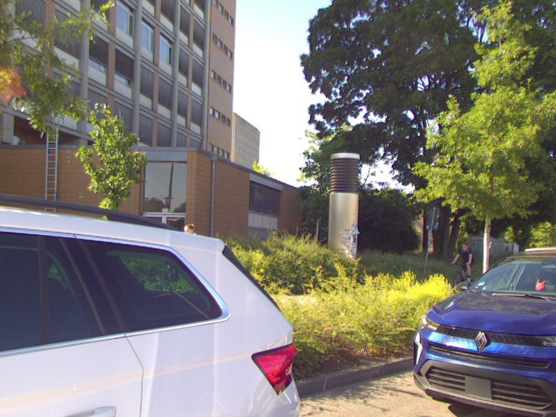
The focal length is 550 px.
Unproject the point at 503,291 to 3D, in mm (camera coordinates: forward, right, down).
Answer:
(5726, 2238, 814)

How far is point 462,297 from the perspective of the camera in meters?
5.58

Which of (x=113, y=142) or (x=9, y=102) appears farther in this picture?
(x=113, y=142)

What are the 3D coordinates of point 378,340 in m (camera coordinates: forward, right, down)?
(7.59, 1.36, 1.75)

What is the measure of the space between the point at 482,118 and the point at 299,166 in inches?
455

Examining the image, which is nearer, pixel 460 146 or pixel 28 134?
pixel 460 146

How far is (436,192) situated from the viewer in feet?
39.6

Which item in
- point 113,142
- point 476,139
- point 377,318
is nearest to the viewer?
point 377,318

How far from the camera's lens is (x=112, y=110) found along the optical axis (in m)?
4.96

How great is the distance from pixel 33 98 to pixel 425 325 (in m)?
4.09

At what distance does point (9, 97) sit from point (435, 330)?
4.19 metres

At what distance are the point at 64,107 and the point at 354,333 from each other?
14.7ft

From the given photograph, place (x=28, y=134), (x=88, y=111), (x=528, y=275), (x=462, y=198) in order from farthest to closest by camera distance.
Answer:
(x=28, y=134) > (x=462, y=198) > (x=528, y=275) > (x=88, y=111)

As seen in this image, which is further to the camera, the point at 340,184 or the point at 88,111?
the point at 340,184

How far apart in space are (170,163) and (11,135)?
10.4 m

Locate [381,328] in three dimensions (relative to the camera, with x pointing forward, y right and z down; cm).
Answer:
(768, 142, 159)

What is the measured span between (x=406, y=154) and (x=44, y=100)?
3070cm

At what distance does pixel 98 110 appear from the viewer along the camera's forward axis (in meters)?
4.87

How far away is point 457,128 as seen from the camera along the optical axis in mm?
11225

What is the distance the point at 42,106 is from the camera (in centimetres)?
430

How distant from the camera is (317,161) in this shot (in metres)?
22.5

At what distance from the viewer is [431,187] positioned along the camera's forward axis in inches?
489

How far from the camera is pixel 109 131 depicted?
1728 cm
